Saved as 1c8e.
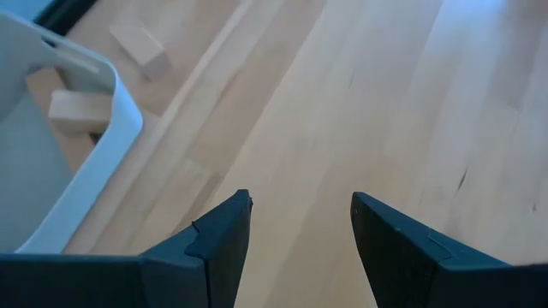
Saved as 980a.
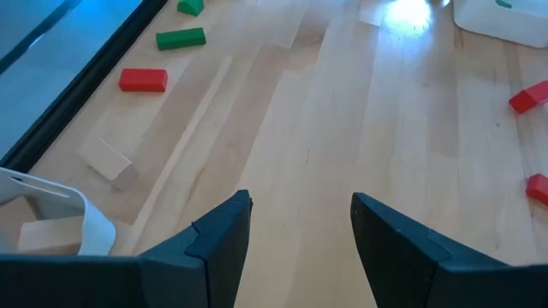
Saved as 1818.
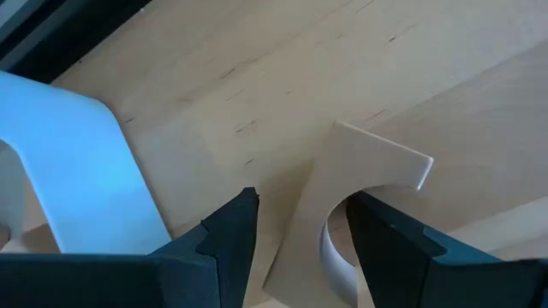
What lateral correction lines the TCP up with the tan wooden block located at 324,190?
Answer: The arm's lateral step to align the jaws with the tan wooden block located at 324,190 is 0.7 cm to the right.
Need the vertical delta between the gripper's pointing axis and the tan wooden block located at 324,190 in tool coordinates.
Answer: In the eye-in-hand camera, the up/down gap between the gripper's aim and the tan wooden block located at 324,190 is 1.1 cm up.
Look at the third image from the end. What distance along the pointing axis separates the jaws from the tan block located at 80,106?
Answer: The forward distance from the fingertips along the gripper's pointing direction to the tan block located at 80,106 is 15.4 cm.
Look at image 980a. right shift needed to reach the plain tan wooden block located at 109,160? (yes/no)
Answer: No
